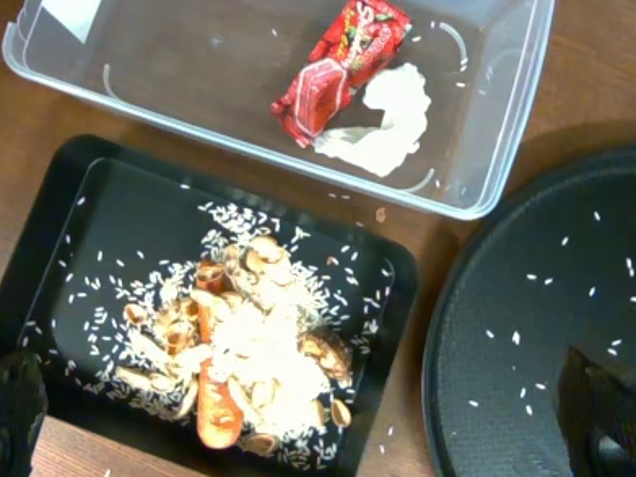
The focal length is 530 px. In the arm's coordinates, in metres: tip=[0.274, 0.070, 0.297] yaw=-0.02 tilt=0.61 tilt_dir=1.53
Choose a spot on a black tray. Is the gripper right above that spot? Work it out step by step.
Black tray: at (43, 287)
Spot straight below the gripper: (293, 297)
Gap right in the picture ≈ -0.187 m
Gap up in the picture ≈ 0.003 m
Picture right, in the arm's axes = (cos(yaw), sin(yaw)) = (cos(-0.02), sin(-0.02)) = (1.000, -0.020)
Picture up, in the arm's axes = (-sin(yaw), cos(yaw)) = (0.020, 1.000)
Move = gap right × picture right + gap up × picture up = -0.187 × (1.000, -0.020) + 0.003 × (0.020, 1.000) = (-0.187, 0.007) m
New position = tip + move = (0.274, 0.070) + (-0.187, 0.007) = (0.087, 0.077) m
Distance to move = √((-0.187)² + 0.007²) = 0.187 m
Lined up (within 0.02 m)? 0.187 ≥ 0.02, so no
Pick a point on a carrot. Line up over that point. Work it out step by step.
Carrot: at (215, 409)
Spot straight below the gripper: (293, 297)
Gap right in the picture ≈ -0.053 m
Gap up in the picture ≈ -0.077 m
Picture right, in the arm's axes = (cos(yaw), sin(yaw)) = (cos(-0.02), sin(-0.02)) = (1.000, -0.020)
Picture up, in the arm's axes = (-sin(yaw), cos(yaw)) = (0.020, 1.000)
Move = gap right × picture right + gap up × picture up = -0.053 × (1.000, -0.020) + (-0.077) × (0.020, 1.000) = (-0.055, -0.076) m
New position = tip + move = (0.274, 0.070) + (-0.055, -0.076) = (0.219, -0.006) m
Distance to move = √((-0.055)² + (-0.076)²) = 0.094 m
Lined up already (within 0.02 m)? 0.094 ≥ 0.02, so no
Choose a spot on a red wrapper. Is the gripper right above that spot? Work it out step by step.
Red wrapper: at (340, 56)
Spot straight below the gripper: (293, 297)
Gap right in the picture ≈ 0.033 m
Gap up in the picture ≈ 0.184 m
Picture right, in the arm's axes = (cos(yaw), sin(yaw)) = (cos(-0.02), sin(-0.02)) = (1.000, -0.020)
Picture up, in the arm's axes = (-sin(yaw), cos(yaw)) = (0.020, 1.000)
Move = gap right × picture right + gap up × picture up = 0.033 × (1.000, -0.020) + 0.184 × (0.020, 1.000) = (0.037, 0.183) m
New position = tip + move = (0.274, 0.070) + (0.037, 0.183) = (0.311, 0.253) m
Distance to move = √(0.037² + 0.183²) = 0.187 m
Lined up (within 0.02 m)? 0.187 ≥ 0.02, so no
